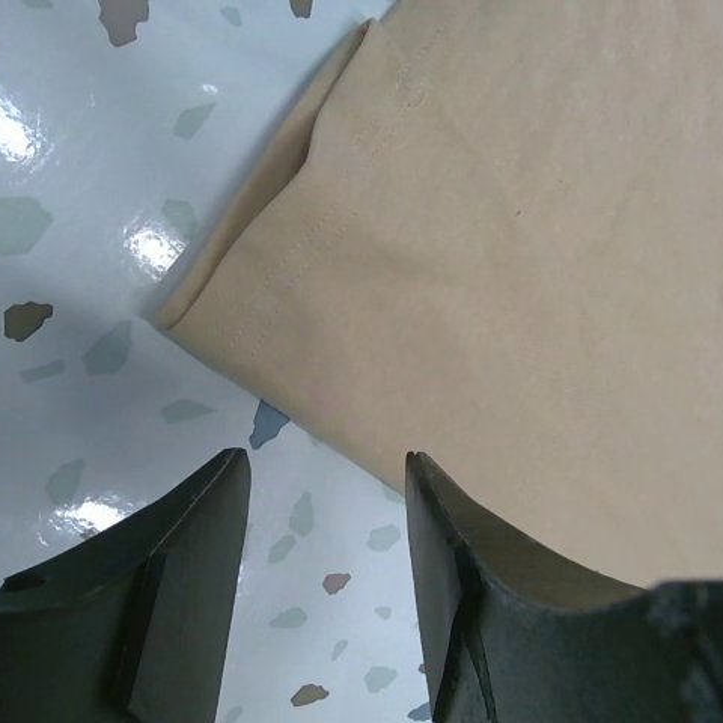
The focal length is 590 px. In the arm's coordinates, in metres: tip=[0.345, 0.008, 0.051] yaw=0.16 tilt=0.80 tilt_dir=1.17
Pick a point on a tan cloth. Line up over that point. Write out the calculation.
Tan cloth: at (536, 267)
Going straight down, the gripper lands at: (264, 421)
Offset right in the picture ≈ 0.114 m
Offset up in the picture ≈ 0.047 m
Picture right, in the arm's axes = (cos(yaw), sin(yaw)) = (cos(0.16), sin(0.16)) = (0.987, 0.159)
Picture up, in the arm's axes = (-sin(yaw), cos(yaw)) = (-0.159, 0.987)
Move = offset right · picture right + offset up · picture up = 0.114 · (0.987, 0.159) + 0.047 · (-0.159, 0.987) = (0.105, 0.065) m
Goal = tip + move = (0.345, 0.008) + (0.105, 0.065) = (0.450, 0.073) m
Length of the move = √(0.105² + 0.065²) = 0.123 m
Lined up already (within 0.02 m)? 0.123 ≥ 0.02, so no
